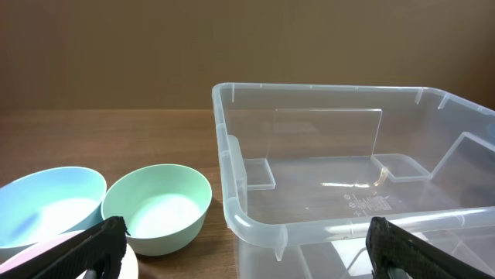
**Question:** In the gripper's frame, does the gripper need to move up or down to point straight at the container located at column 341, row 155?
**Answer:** Down.

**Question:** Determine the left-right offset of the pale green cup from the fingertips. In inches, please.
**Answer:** Left by 4.8 in.

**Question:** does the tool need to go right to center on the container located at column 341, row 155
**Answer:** Yes.

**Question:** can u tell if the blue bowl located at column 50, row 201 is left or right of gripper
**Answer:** Left.

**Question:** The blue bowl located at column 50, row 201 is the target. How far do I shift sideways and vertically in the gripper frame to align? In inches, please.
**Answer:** Left by 9.8 in, then down by 5.3 in.

